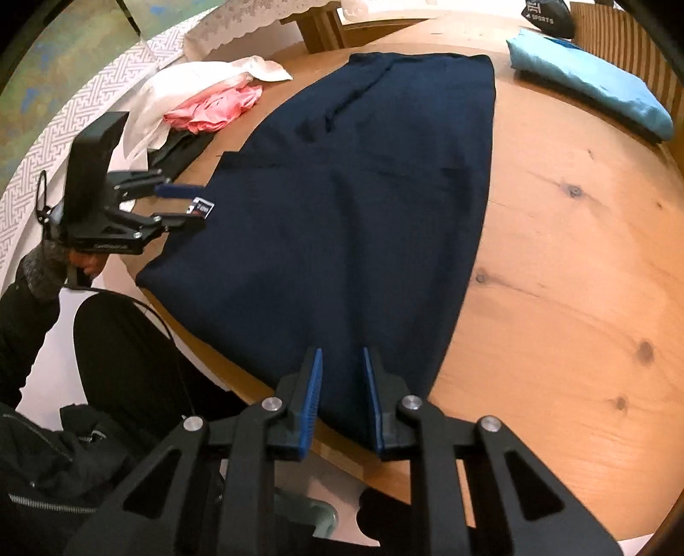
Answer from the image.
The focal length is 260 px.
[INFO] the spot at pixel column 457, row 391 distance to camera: 0.13 metres
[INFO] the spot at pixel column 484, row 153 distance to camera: 0.18 metres
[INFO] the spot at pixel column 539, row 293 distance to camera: 0.13 metres
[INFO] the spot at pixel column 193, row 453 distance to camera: 0.05 metres
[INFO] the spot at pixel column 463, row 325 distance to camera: 0.14 metres
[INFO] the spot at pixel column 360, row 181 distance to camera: 0.18 metres
